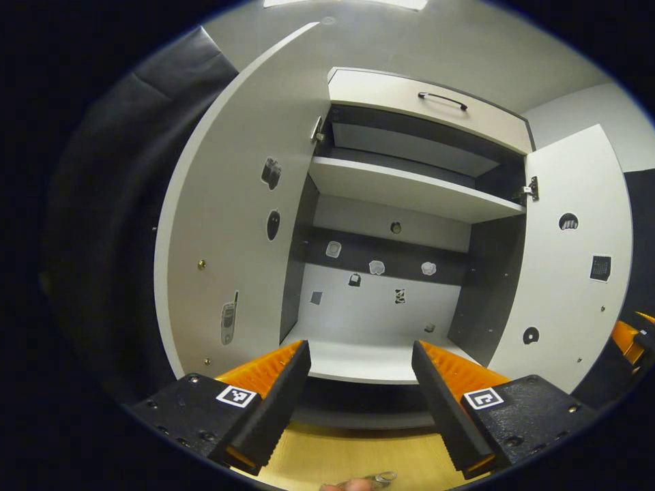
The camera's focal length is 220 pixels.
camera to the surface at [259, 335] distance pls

I'd say 261 mm.

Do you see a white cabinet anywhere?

yep

